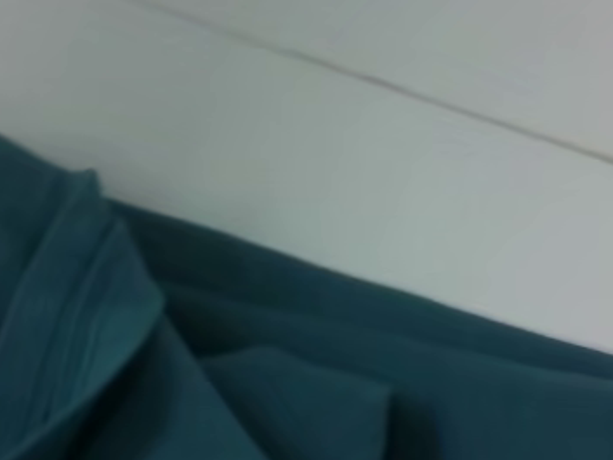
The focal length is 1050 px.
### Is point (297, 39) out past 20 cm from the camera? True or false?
True

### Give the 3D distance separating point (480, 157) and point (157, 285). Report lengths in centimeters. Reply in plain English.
Roughly 11.5 cm.

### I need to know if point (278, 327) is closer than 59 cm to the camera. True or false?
True

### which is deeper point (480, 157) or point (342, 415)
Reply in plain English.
That's point (480, 157).

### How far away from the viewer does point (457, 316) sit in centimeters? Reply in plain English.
31.6 cm from the camera.

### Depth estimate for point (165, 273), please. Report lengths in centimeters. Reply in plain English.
Maybe 32.4 cm.

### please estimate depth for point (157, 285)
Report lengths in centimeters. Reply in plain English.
31.8 cm or so.

